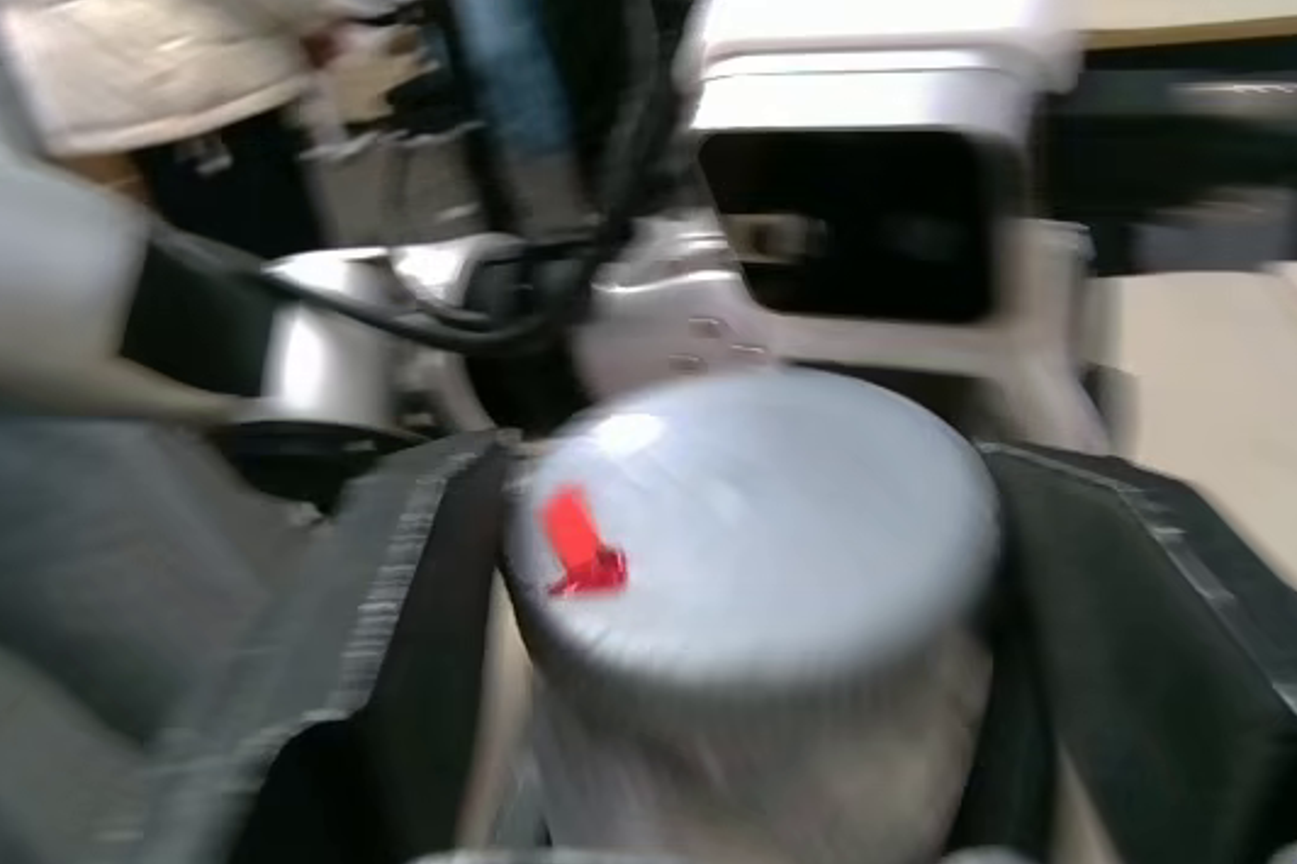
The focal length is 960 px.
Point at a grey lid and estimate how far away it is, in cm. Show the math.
Location: (799, 522)
Edges: (512, 575), (997, 511)
Apparent size = √((997 - 512)² + (575 - 511)²) = 489 px
Actual size ≈ 4.7 cm
Distance = focal length · actual size / apparent size = 960 · 4.7 / 489 = 9.2 cm
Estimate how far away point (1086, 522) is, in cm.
7.9
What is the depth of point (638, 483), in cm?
10.1
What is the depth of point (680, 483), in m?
0.100
